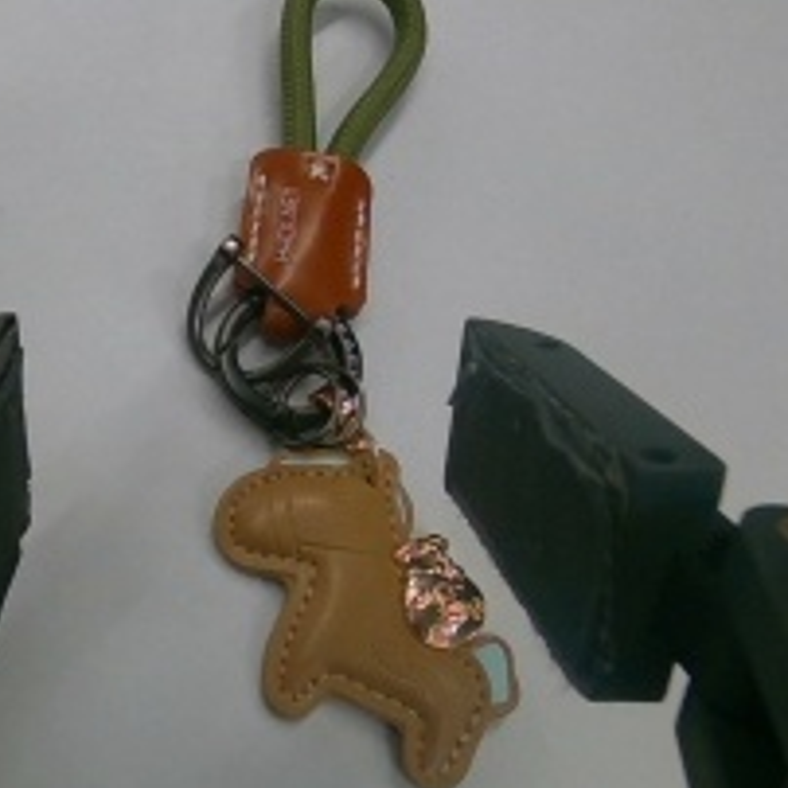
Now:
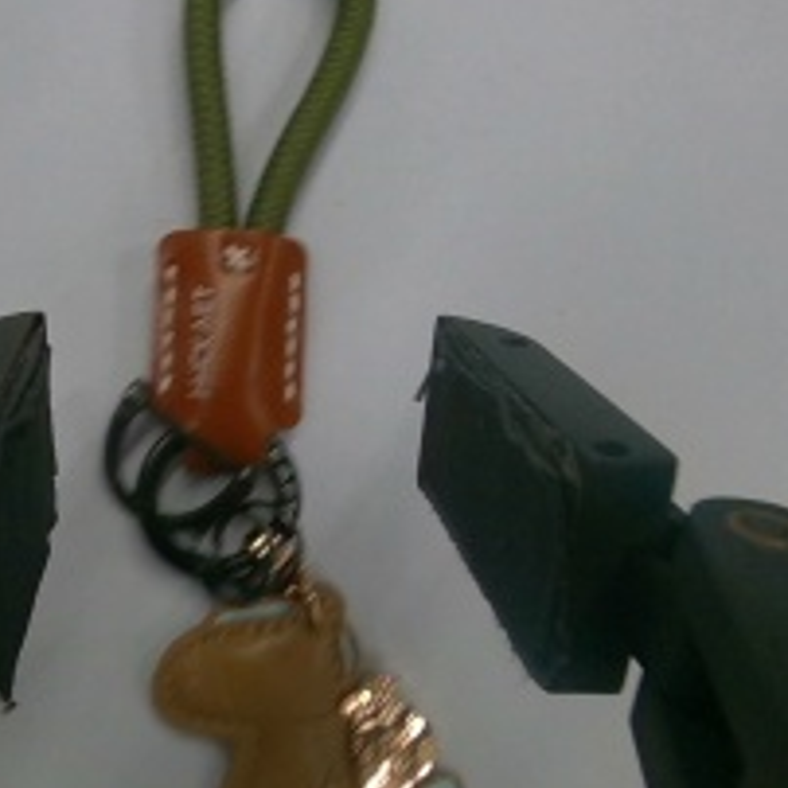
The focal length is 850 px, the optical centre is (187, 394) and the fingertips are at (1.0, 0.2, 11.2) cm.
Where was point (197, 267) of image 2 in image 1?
[284, 174]
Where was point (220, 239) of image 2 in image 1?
[305, 158]
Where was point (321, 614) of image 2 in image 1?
[378, 469]
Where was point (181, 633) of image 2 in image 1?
[243, 474]
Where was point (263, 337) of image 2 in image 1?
[337, 233]
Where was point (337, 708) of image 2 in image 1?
[393, 555]
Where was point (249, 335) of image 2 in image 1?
[327, 228]
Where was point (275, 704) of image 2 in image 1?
[332, 544]
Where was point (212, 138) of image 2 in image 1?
[300, 95]
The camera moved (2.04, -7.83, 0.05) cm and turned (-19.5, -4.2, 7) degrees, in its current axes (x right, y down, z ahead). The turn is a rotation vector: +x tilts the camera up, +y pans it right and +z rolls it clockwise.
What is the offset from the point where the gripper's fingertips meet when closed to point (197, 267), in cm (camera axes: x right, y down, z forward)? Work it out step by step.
Match in image 1: (284, 174)
Lens distortion: small
Corrected for the turn = (284, 174) rotated by (19.5, 4.2, -7) degrees = (318, -201)
Shift in y = -201 - 267 = -468 px
Pixels from centre = -201 - 394 = -595 px
Depth = (focal length * move down - pixels from centre * move ahead) / shift = (850 * (-7.83) - (-595) * 0.05) / (-468) = (-6655.5 - (-29.75)) / (-468) = -6625.75 / (-468) = 14.2 cm
Right of the camera = (x - centre x) * depth / focal length = (197 - 187) * 14.2 / 850 = 0.2 cm
Down from the camera = (y - centre y) * depth / focal length = (267 - 394) * 14.2 / 850 = -2.1 cm
From the fingertips = (right, down, depth) - fingertips = (0.2, -2.1, 14.2) - (1.0, 0.2, 11.2) = (-0.8, -2.3, 3.0) cm
Is that point where the fingertips would close? no
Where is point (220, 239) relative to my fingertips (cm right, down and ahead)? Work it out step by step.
Match in image 1: (305, 158)
Lens distortion: small
Corrected for the turn = (305, 158) rotated by (19.5, 4.2, -7) degrees = (341, -228)
Shift in y = -228 - 239 = -467 px
Pixels from centre = -228 - 394 = -622 px
Depth = (focal length * move down - pixels from centre * move ahead) / shift = (850 * (-7.83) - (-622) * 0.05) / (-467) = (-6655.5 - (-31.1)) / (-467) = -6624.4 / (-467) = 14.2 cm
Right of the camera = (x - centre x) * depth / focal length = (220 - 187) * 14.2 / 850 = 0.6 cm
Down from the camera = (y - centre y) * depth / focal length = (239 - 394) * 14.2 / 850 = -2.6 cm
From the fingertips = (right, down, depth) - fingertips = (0.6, -2.6, 14.2) - (1.0, 0.2, 11.2) = (-0.4, -2.8, 3.0) cm
Is that point where the fingertips would close? no
